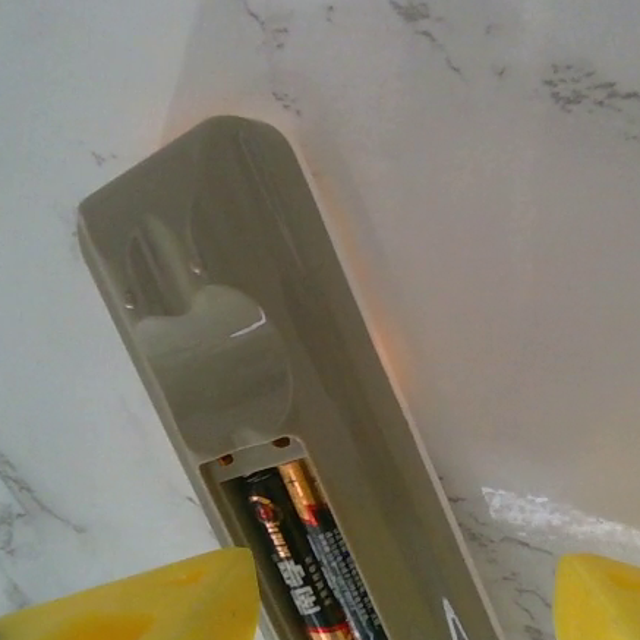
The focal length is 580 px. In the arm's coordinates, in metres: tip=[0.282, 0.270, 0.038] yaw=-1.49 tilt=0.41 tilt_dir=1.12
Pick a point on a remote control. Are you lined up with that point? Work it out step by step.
Remote control: at (213, 337)
Where the gripper would land: (426, 546)
Error right in the picture ≈ -0.036 m
Error up in the picture ≈ 0.037 m
Picture right, in the arm's axes = (cos(yaw), sin(yaw)) = (cos(-1.49), sin(-1.49)) = (0.081, -0.997)
Picture up, in the arm's axes = (-sin(yaw), cos(yaw)) = (0.997, 0.081)
Move = error right * picture right + error up * picture up = -0.036 * (0.081, -0.997) + 0.037 * (0.997, 0.081) = (0.034, 0.039) m
Goal = tip + move = (0.282, 0.270) + (0.034, 0.039) = (0.316, 0.309) m
Length of the move = sqrt(0.034^2 + 0.039^2) = 0.052 m
Lined up (within 0.02 m)? 0.052 >= 0.02, so no
